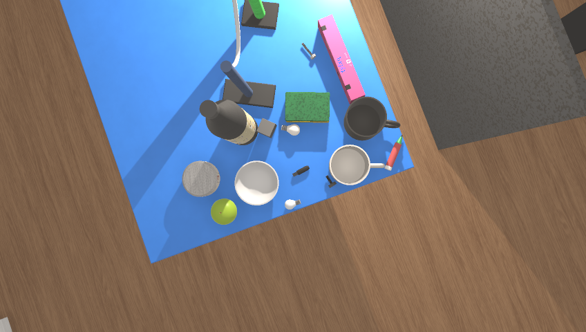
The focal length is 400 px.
Measured point to point, the mug at (x=366, y=118) and the can at (x=200, y=178) are 42 cm apart.
The range from the camera to the can at (x=200, y=178) is 94 cm.
The segment joining the bulb at (x=291, y=129) and pixel (x=220, y=207) has a length of 24 cm.
The distance between the lens and pixel (x=531, y=197) is 164 cm.
The depth of the mug at (x=366, y=118) is 95 cm.
